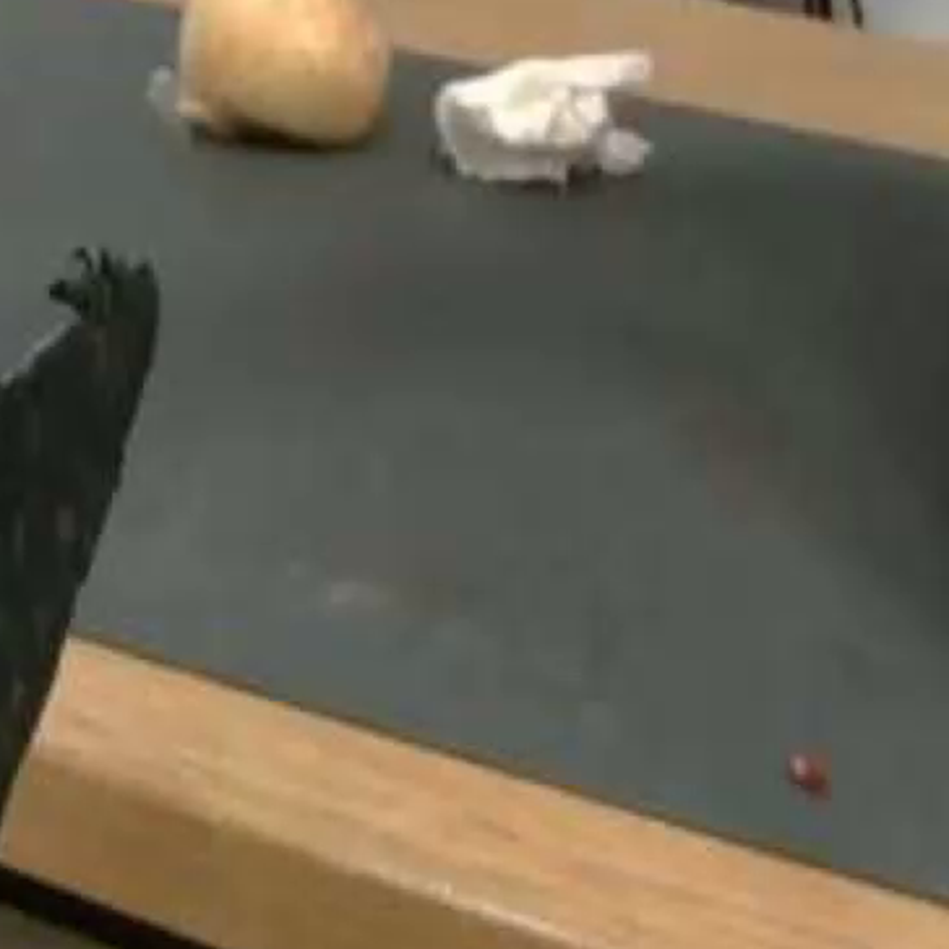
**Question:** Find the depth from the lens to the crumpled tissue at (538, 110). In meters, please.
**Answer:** It's 0.476 m away.

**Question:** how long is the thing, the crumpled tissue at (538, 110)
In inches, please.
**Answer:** Somewhere around 2.7 in.

